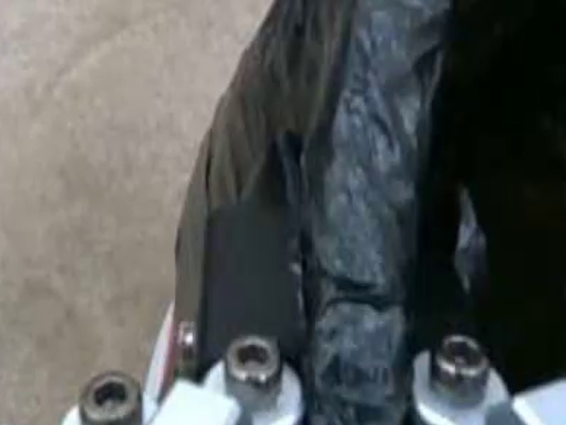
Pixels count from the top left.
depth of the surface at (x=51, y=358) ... 0.440 m.
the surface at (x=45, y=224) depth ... 0.477 m.
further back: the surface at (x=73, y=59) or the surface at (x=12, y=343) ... The surface at (x=73, y=59).
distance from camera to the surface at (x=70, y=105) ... 0.521 m.
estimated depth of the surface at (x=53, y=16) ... 0.554 m.
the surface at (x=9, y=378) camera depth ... 0.430 m.
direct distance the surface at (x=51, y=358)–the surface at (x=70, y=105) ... 0.152 m.
